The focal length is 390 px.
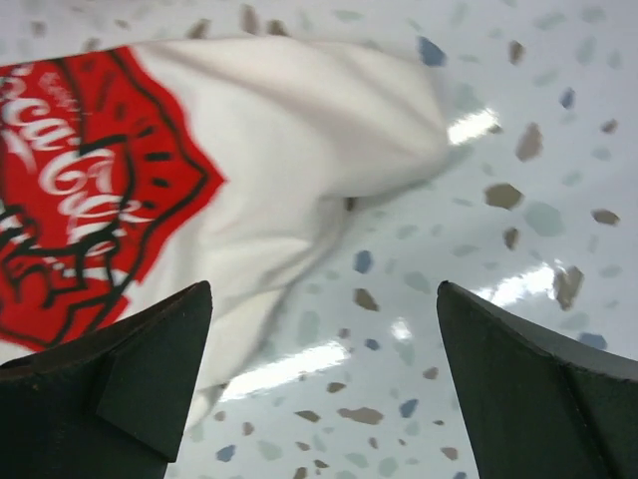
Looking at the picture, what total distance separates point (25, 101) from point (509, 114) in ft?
1.169

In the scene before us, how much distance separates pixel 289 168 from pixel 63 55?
229 mm

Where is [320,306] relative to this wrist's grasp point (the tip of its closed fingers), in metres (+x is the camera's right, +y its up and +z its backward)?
(-0.003, -0.025, -0.124)

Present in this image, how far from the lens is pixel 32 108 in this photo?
0.304m

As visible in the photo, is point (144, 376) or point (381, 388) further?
point (381, 388)

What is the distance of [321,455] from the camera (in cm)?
28.3

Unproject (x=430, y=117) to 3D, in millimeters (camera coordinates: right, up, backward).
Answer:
(65, 80, -245)

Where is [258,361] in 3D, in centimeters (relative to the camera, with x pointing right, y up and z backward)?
(-5.0, -8.5, -28.8)

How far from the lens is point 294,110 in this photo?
0.237m

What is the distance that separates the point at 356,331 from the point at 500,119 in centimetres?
16.3

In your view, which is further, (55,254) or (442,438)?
(55,254)

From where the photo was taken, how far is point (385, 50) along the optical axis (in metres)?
0.248

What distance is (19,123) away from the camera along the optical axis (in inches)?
12.20

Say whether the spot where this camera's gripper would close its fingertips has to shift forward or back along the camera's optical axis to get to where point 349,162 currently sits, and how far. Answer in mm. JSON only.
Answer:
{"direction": "forward", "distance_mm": 79}

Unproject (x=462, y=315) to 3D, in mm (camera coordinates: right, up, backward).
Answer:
(42, -22, -122)

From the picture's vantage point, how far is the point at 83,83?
0.286 m

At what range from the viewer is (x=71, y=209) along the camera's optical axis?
29.7 centimetres

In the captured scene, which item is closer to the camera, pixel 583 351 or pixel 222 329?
pixel 583 351

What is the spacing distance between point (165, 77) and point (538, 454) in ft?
0.932

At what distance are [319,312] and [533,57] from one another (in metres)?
0.207

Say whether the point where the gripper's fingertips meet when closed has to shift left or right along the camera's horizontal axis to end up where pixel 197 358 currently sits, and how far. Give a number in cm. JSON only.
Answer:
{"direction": "left", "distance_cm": 4.2}

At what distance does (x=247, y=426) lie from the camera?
0.969 ft

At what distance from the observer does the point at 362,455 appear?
0.903 feet

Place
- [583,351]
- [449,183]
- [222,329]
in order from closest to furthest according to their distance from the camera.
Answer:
1. [583,351]
2. [449,183]
3. [222,329]

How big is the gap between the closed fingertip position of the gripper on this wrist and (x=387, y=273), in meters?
0.118

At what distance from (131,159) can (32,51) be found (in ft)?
0.467

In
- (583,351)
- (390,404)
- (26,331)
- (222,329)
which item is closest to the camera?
(583,351)
